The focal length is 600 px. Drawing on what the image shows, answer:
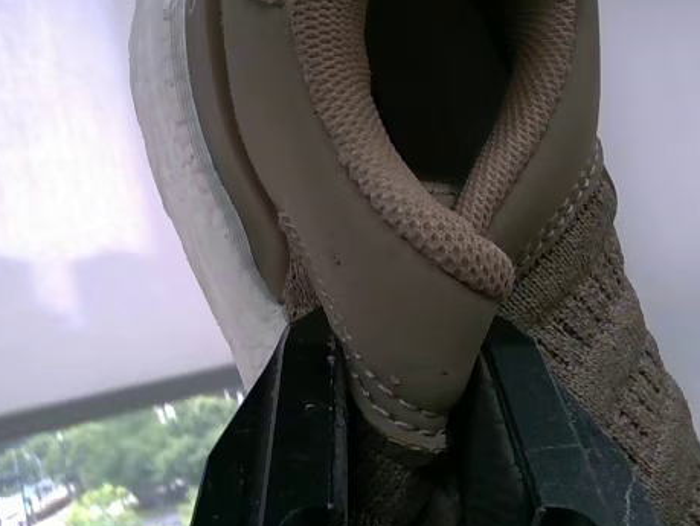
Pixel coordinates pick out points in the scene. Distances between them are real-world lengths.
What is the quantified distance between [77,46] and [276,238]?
0.665 metres

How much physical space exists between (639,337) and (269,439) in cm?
7.2

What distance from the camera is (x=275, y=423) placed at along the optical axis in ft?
0.212

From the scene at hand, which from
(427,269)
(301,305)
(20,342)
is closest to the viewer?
(427,269)

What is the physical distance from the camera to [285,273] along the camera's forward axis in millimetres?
92

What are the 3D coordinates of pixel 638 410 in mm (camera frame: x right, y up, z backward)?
(49, -25, -101)

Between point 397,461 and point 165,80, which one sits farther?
point 165,80

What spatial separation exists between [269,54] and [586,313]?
0.064 m

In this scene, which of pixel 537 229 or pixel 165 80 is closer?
pixel 537 229

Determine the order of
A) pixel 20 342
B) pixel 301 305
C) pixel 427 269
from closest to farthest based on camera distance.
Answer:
pixel 427 269 → pixel 301 305 → pixel 20 342

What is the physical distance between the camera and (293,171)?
0.073 metres

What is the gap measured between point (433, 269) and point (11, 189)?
0.704 meters

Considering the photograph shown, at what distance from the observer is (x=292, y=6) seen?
68 mm

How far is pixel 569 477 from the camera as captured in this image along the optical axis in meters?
0.062

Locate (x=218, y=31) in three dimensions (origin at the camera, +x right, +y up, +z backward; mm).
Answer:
(-20, 35, -91)

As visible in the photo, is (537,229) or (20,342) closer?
(537,229)

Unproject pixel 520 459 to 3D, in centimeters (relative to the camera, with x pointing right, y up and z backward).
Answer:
(1.8, -2.1, -6.3)

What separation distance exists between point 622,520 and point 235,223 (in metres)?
0.074

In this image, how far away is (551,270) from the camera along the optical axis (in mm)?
92

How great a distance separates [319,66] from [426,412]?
0.042m

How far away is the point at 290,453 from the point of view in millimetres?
63

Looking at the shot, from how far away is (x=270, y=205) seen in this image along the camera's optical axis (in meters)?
0.088

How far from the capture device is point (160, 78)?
0.387 ft
